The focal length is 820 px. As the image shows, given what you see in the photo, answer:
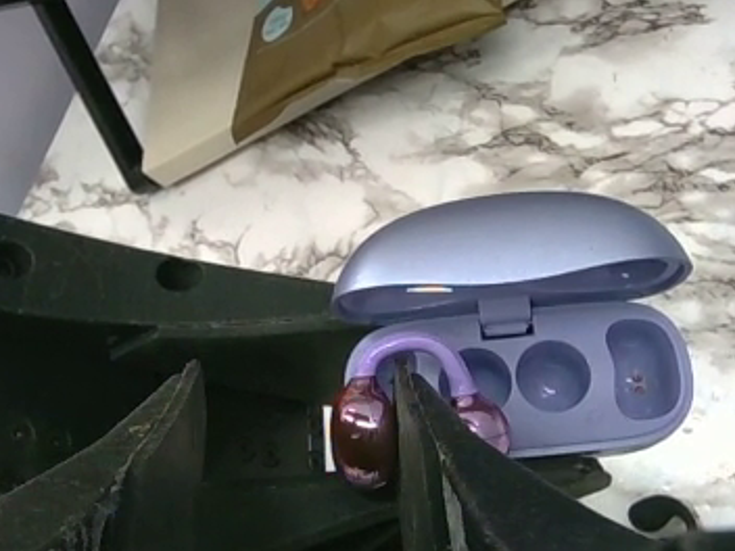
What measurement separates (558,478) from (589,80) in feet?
1.022

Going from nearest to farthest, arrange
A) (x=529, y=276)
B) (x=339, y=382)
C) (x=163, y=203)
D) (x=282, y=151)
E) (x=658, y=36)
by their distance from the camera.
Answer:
1. (x=529, y=276)
2. (x=339, y=382)
3. (x=658, y=36)
4. (x=282, y=151)
5. (x=163, y=203)

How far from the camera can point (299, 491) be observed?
0.151 metres

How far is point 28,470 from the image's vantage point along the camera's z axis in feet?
0.512

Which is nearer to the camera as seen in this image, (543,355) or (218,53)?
(543,355)

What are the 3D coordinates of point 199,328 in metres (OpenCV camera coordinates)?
(-0.034, 0.011, 0.164)

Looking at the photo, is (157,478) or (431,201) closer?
(157,478)

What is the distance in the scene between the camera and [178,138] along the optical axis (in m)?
0.561

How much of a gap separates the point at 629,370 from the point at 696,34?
29.5cm

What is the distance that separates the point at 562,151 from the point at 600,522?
0.348m

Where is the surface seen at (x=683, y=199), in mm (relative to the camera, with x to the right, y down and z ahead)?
(139, -34, 368)

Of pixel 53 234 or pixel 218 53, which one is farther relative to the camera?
pixel 218 53

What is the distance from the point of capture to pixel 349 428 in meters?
0.152

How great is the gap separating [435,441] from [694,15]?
355mm

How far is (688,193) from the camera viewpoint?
0.368m

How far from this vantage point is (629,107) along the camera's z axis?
401 mm

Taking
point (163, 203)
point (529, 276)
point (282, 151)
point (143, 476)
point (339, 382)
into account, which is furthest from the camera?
point (163, 203)

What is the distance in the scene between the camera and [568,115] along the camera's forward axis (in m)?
0.419

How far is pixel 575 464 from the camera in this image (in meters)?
0.150

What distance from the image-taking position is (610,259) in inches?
5.27

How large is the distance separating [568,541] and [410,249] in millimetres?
71

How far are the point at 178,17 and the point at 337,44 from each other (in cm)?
22.2

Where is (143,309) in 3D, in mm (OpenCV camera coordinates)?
(-45, 7, 163)
